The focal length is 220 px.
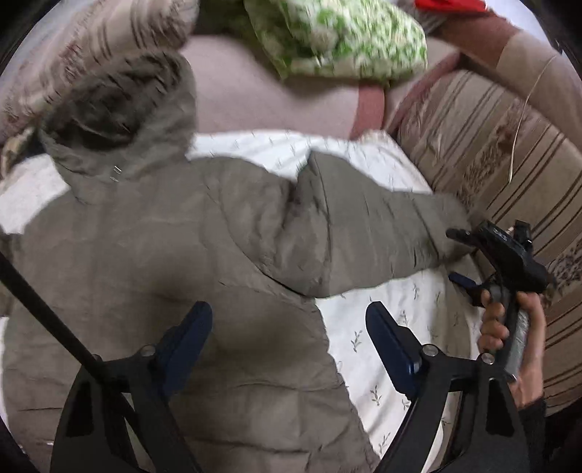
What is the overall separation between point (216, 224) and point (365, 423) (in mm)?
279

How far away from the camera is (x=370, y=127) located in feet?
1.50

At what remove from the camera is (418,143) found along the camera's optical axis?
0.41 metres

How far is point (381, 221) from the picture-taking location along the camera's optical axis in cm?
26.3

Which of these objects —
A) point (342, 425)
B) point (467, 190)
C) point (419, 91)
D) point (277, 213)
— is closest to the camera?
point (342, 425)

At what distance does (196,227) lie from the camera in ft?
0.80

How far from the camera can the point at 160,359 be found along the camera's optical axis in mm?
64

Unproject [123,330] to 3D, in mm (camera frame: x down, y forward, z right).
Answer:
(89, 167, -168)

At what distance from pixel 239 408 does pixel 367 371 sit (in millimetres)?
140

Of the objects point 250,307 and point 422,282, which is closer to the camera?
point 250,307

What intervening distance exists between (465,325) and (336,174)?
29.7 centimetres

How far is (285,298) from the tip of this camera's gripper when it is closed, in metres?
0.09

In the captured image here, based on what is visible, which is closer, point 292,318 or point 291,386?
point 291,386

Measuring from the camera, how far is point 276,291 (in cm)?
21.9

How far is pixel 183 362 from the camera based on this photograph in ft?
0.24

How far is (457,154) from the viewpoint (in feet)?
1.07

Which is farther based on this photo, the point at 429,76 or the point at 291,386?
the point at 429,76

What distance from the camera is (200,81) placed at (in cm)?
31.2

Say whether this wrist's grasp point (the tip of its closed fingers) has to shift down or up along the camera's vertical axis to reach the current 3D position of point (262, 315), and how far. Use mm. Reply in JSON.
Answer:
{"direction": "down", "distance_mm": 34}

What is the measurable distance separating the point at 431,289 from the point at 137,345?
1.218 ft

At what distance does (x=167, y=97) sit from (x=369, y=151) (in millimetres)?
401

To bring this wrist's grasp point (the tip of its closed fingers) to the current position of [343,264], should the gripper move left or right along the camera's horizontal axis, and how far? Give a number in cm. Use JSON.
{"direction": "right", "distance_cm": 5.0}

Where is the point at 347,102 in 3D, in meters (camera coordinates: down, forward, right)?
(-0.297, 0.394, 0.123)

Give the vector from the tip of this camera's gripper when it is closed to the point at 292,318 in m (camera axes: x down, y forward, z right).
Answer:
(0.039, 0.080, 0.003)

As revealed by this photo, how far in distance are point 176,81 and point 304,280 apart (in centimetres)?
31.1

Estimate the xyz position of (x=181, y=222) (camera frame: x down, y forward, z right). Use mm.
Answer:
(-25, 245, -130)

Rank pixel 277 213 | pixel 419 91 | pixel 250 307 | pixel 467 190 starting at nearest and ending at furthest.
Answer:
pixel 250 307 → pixel 277 213 → pixel 467 190 → pixel 419 91
